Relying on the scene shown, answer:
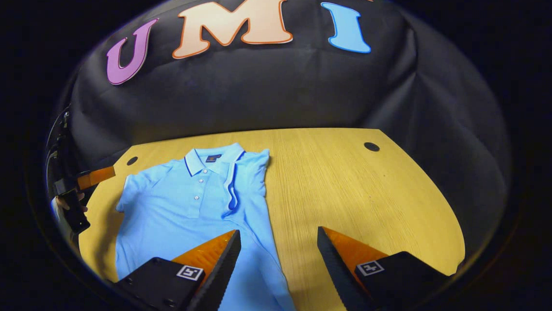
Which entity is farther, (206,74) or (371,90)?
(371,90)

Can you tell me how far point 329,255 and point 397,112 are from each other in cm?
76.4

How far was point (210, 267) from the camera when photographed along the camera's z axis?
0.069m

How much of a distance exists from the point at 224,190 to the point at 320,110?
41.8cm

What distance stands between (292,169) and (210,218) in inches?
8.21

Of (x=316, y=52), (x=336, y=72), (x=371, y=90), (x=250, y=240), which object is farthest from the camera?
(x=371, y=90)

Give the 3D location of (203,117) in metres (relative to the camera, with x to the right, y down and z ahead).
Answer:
(-0.241, -0.148, 0.468)

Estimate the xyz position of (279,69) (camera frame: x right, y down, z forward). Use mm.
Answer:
(9, -291, 396)

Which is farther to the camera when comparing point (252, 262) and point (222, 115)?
point (222, 115)

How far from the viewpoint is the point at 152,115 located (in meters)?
0.411

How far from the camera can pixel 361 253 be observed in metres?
0.077

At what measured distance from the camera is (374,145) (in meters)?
0.432

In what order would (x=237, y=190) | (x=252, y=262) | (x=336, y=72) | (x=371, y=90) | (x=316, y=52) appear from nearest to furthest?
(x=252, y=262) < (x=237, y=190) < (x=316, y=52) < (x=336, y=72) < (x=371, y=90)

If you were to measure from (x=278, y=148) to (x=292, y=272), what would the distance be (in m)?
0.336

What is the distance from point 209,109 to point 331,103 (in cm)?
40.5

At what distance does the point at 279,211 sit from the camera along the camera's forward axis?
0.252 meters

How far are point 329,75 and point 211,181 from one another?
47.9 cm

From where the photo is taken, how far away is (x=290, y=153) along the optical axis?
15.70 inches

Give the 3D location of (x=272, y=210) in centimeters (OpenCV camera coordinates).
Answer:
(-0.6, 10.8, 25.4)

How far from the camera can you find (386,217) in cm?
21.4

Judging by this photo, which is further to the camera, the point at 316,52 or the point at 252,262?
the point at 316,52

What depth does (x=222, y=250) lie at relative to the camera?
0.094 m

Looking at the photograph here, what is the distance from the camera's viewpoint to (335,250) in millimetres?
90
